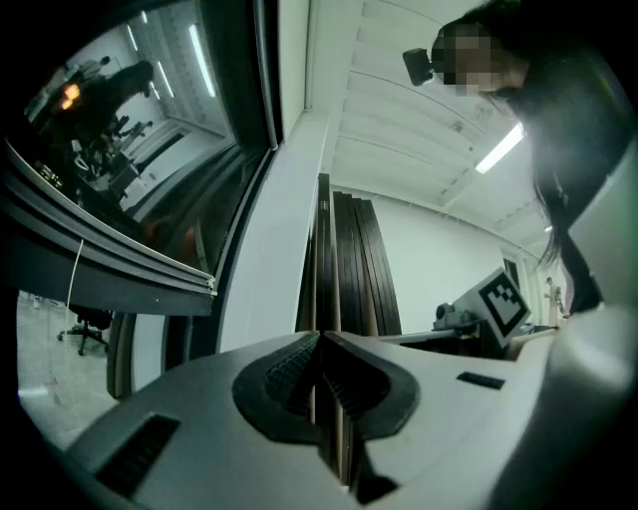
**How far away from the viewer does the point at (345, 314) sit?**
68.4 centimetres

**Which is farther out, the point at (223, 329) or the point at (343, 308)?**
the point at (343, 308)

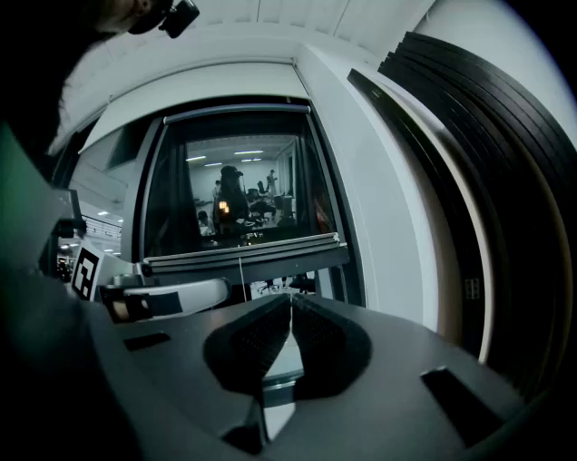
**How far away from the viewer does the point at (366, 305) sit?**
48.3 centimetres

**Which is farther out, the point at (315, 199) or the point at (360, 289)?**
the point at (315, 199)

